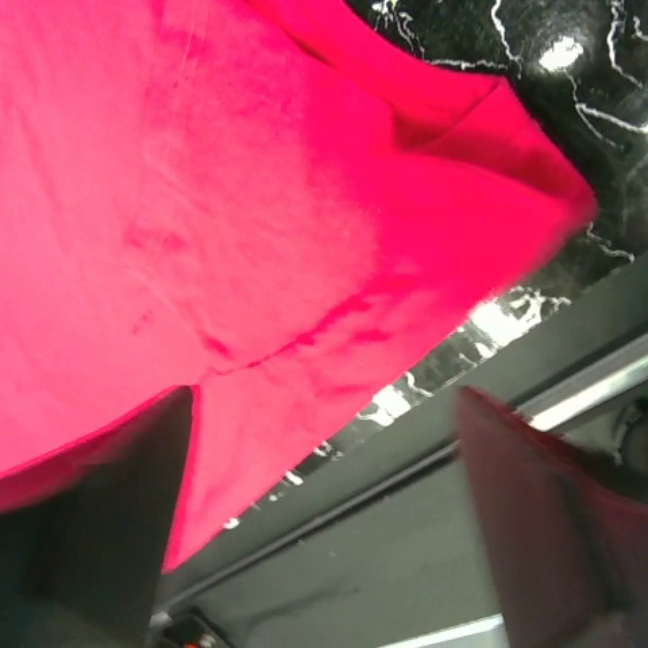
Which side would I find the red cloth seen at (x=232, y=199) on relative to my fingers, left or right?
Left.
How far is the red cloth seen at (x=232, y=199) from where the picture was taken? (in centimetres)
30.3 cm.
